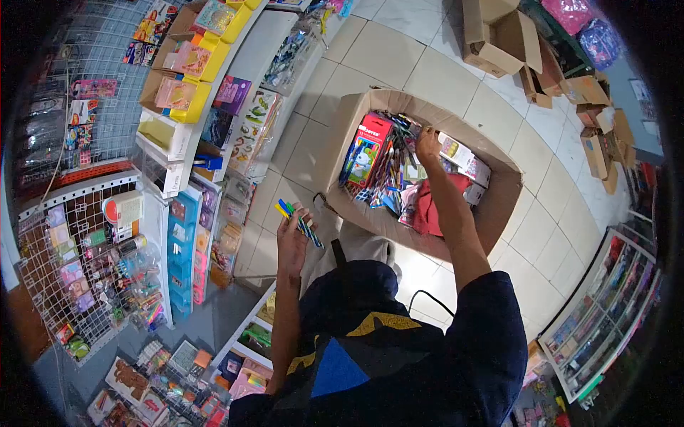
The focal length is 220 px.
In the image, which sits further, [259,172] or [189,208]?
[259,172]

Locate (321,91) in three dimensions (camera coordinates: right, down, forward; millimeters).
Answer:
(-80, -750, 1148)

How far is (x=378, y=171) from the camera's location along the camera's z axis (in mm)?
666

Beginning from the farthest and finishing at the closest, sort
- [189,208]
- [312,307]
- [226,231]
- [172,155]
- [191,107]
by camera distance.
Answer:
1. [226,231]
2. [189,208]
3. [172,155]
4. [191,107]
5. [312,307]

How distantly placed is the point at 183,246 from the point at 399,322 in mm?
989

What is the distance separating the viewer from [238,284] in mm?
1594

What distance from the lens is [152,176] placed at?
0.602 m

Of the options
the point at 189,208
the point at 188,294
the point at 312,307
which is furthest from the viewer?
the point at 188,294

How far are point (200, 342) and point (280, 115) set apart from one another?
1439 mm

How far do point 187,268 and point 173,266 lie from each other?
0.088m

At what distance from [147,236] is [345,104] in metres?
0.994

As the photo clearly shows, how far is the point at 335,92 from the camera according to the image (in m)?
1.131

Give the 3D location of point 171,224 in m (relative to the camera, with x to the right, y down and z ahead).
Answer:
(-0.807, 0.035, 0.861)

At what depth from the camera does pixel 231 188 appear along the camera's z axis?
124.0 cm

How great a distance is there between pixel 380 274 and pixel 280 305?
231 millimetres

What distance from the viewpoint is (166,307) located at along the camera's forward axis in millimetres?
849

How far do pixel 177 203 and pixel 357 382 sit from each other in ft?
3.238

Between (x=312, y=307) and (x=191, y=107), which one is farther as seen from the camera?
(x=191, y=107)

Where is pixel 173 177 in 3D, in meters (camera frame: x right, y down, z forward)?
(-0.600, -0.149, 0.646)

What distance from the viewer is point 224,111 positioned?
81.7 centimetres

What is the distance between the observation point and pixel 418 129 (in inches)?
24.61

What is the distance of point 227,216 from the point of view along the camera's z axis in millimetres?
1325
